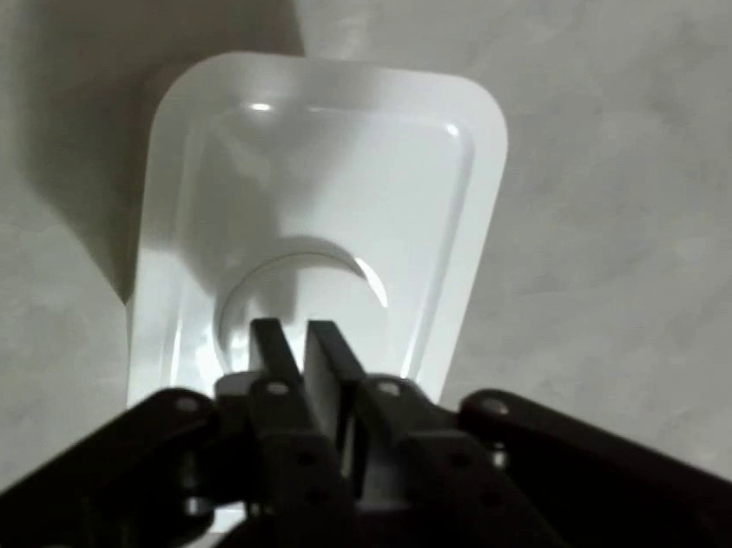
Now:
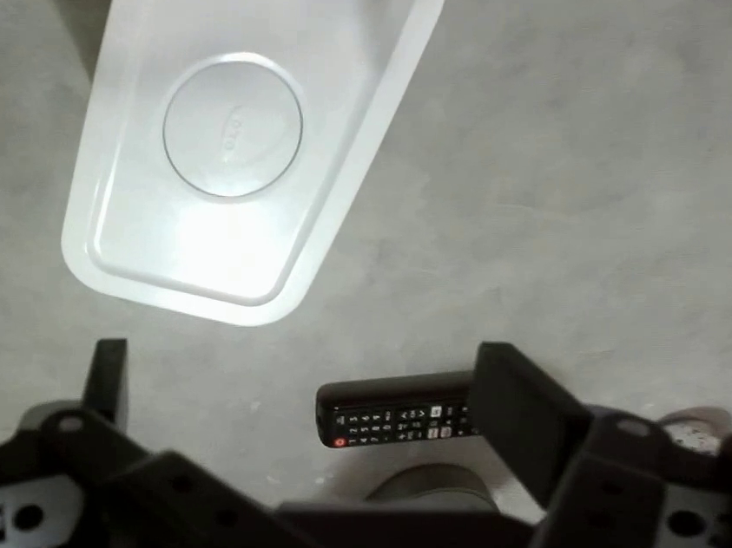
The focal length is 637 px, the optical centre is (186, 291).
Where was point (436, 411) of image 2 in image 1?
hidden
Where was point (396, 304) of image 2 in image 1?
hidden
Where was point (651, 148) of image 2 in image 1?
[659, 201]
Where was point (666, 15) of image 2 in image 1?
[626, 75]
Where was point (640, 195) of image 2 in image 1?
[664, 248]
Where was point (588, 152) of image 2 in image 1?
[594, 222]
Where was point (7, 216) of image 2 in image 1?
[9, 448]
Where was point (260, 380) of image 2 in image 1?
hidden
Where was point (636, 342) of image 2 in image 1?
[717, 393]
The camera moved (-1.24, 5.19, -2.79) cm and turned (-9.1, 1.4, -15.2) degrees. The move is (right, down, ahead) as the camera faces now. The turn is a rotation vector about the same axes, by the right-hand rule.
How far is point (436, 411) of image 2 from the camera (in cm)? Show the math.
Same point in image 1: hidden, so can't triangulate
Depth ≈ 49.4 cm
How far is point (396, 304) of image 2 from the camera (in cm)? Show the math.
Same point in image 1: hidden, so can't triangulate
Depth ≈ 46.6 cm
